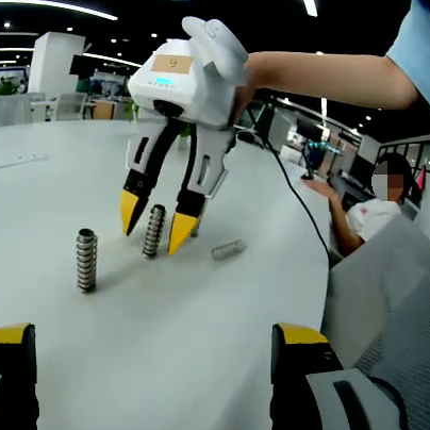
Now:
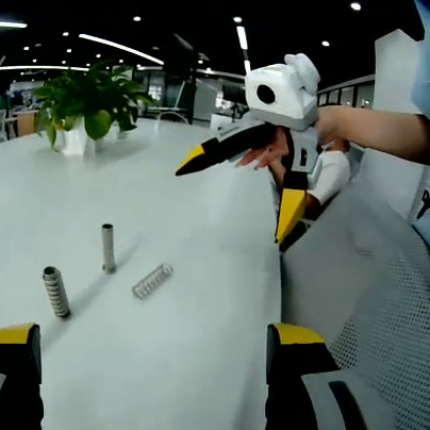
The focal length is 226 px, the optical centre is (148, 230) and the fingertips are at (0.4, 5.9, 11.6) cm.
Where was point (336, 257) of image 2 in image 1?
[373, 275]
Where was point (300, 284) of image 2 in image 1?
[340, 303]
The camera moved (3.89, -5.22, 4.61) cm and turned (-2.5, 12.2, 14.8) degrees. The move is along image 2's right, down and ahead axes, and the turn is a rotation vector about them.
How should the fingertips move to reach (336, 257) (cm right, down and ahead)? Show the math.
Same point in image 1: (373, 275)
Lens distortion: too large to triangulate
Estimated depth: about 18.8 cm
Right of the camera: about 21.3 cm
Down from the camera: about 3.0 cm
Offset = (right, down, depth) - fingertips = (21.3, 3.0, 18.8) - (0.4, 5.9, 11.6) = (20.9, -2.9, 7.2) cm
If I closed now, would that point be between the fingertips? no
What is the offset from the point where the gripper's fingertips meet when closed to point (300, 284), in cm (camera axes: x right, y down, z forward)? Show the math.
Same point in image 1: (340, 303)
Lens distortion: too large to triangulate
Estimated depth: about 22.5 cm
Right of the camera: about 18.6 cm
Down from the camera: about 6.6 cm
Offset = (right, down, depth) - fingertips = (18.6, 6.6, 22.5) - (0.4, 5.9, 11.6) = (18.2, 0.7, 10.9) cm
If I closed now, would that point be between the fingertips? no
